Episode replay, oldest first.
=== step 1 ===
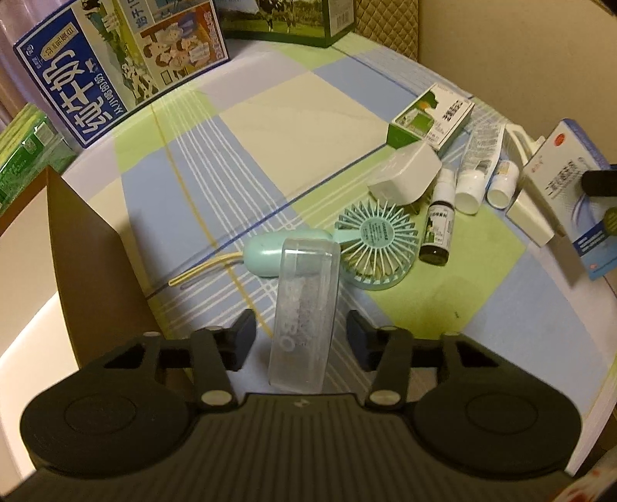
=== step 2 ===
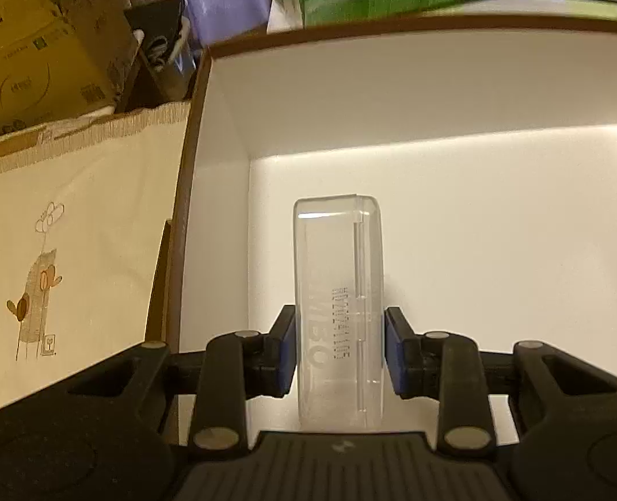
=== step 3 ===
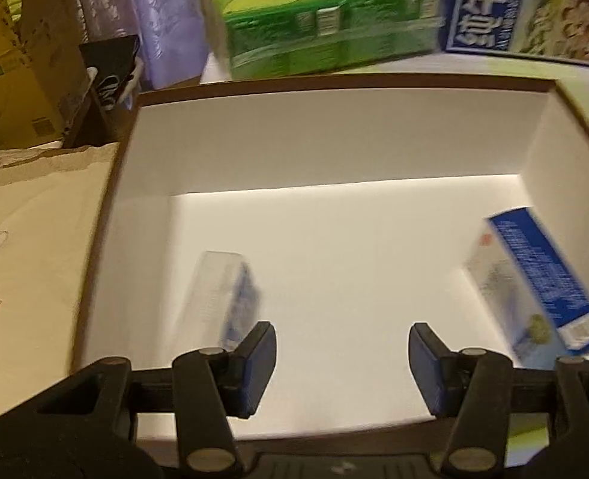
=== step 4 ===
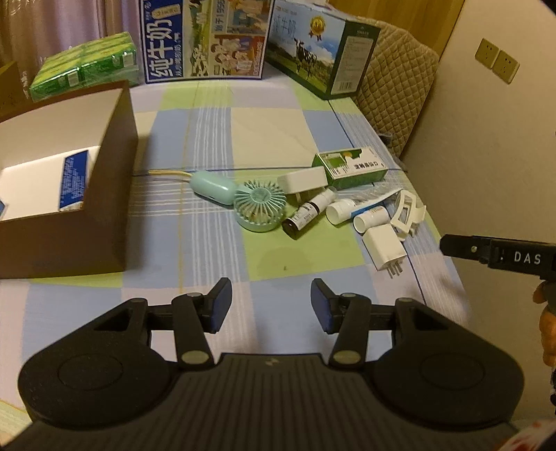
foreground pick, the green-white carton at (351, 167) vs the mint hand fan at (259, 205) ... the mint hand fan
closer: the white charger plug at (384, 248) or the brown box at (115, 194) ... the brown box
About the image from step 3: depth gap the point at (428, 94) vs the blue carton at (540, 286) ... 6.4 cm
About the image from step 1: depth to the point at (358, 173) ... 26.2 cm
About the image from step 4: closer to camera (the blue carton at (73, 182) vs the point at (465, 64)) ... the blue carton at (73, 182)
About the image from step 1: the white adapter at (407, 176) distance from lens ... 19.9 cm
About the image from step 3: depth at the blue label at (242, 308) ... 30.0 cm
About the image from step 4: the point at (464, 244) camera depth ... 16.5 cm
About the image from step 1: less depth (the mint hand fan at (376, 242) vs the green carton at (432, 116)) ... the mint hand fan
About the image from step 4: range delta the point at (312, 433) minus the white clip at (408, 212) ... -30.8 cm
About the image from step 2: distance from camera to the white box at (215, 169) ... 24.1 cm
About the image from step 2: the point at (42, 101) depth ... 83.0 cm
